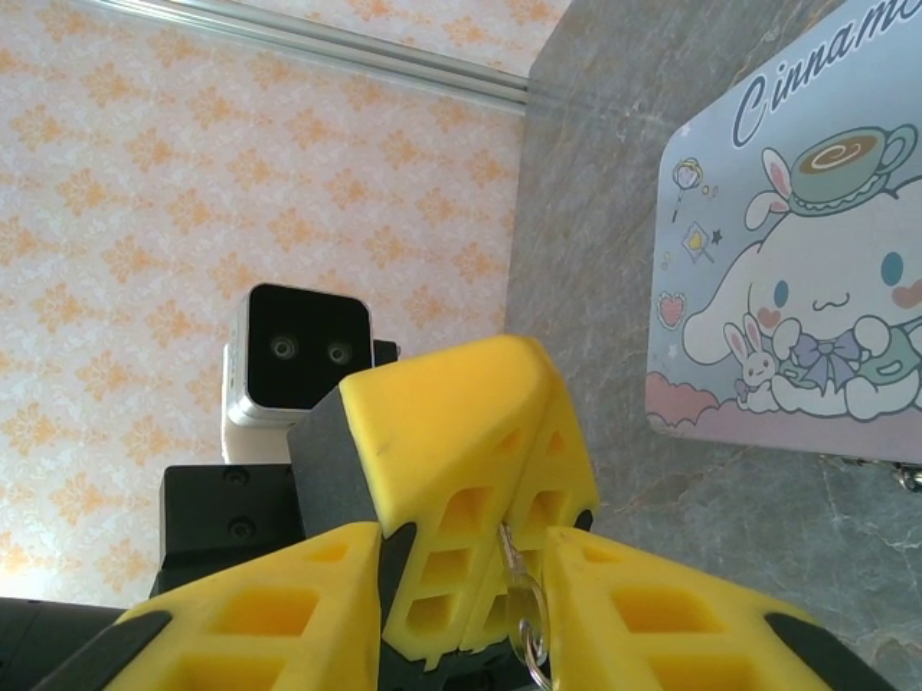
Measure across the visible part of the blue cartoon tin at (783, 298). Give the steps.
Real span ≈ 12.7 cm
Endpoints: (783, 49), (783, 446)
Span in pixels = 446 − 49 = 397 px
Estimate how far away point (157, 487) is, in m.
0.66
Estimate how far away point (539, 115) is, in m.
0.68
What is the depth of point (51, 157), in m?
0.67
